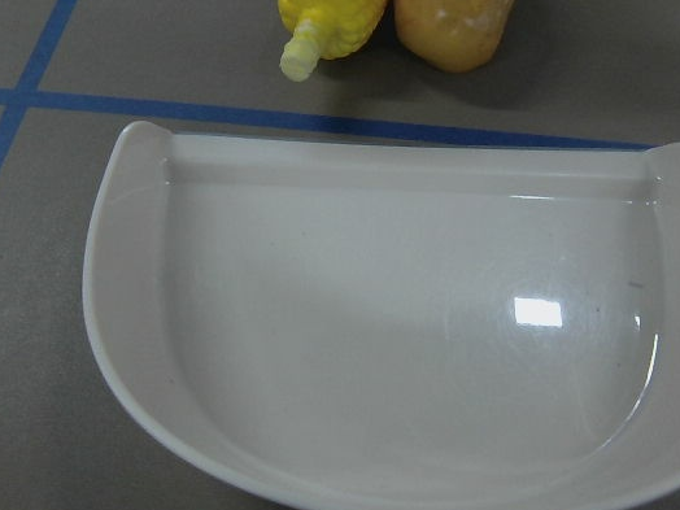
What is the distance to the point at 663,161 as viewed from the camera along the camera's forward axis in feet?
0.845

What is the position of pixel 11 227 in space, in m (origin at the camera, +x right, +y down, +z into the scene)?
(-0.137, -0.011, 0.257)

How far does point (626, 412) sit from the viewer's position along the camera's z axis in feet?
0.707

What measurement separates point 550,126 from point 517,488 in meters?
0.167

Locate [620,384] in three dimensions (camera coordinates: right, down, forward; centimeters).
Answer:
(10.5, 4.8, 22.1)

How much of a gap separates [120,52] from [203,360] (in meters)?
0.172

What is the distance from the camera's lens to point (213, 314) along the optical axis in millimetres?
236

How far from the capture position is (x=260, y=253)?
0.819 feet

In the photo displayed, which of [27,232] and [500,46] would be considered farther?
[500,46]

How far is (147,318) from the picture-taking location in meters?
0.231

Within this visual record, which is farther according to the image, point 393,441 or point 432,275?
point 432,275

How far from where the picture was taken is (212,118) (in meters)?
0.286

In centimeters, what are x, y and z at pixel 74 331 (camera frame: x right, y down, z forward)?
(-10.1, 2.9, 23.4)

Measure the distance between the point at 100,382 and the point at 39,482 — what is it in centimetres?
3.8

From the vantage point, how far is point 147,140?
0.266 meters

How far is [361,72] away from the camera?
0.301 metres

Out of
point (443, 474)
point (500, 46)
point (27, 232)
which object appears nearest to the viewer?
point (443, 474)

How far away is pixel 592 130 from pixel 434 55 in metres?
0.084

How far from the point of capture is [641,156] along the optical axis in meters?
0.266

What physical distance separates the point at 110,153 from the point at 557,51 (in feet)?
0.740

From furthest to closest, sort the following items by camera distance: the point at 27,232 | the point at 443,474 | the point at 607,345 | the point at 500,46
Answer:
the point at 500,46
the point at 27,232
the point at 607,345
the point at 443,474

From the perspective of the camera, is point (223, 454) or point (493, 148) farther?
point (493, 148)

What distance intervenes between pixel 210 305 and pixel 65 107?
0.427 feet
